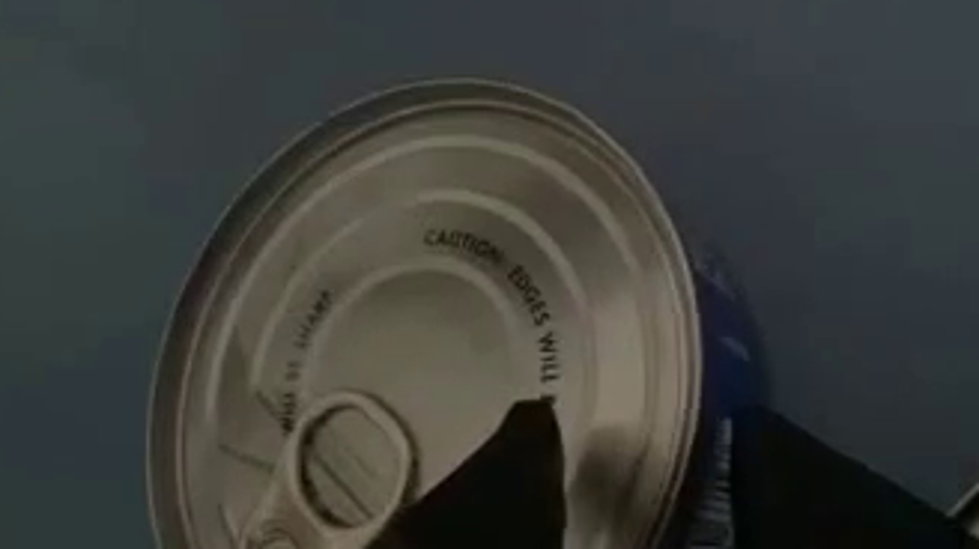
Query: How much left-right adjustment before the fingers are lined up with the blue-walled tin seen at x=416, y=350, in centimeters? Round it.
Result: 3 left
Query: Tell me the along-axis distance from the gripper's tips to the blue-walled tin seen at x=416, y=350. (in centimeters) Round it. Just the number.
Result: 1
